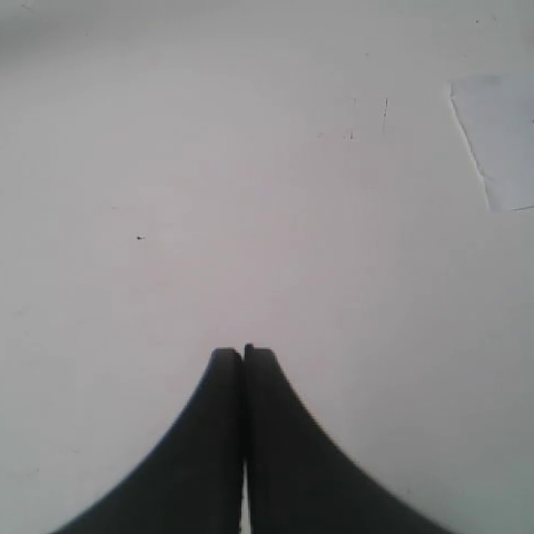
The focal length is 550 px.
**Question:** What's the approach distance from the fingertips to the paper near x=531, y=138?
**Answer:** 9.8 in

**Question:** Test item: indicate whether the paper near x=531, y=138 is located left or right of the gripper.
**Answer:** right

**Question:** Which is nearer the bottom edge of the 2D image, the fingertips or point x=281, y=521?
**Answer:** point x=281, y=521

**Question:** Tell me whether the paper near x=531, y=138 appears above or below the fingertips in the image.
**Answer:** above

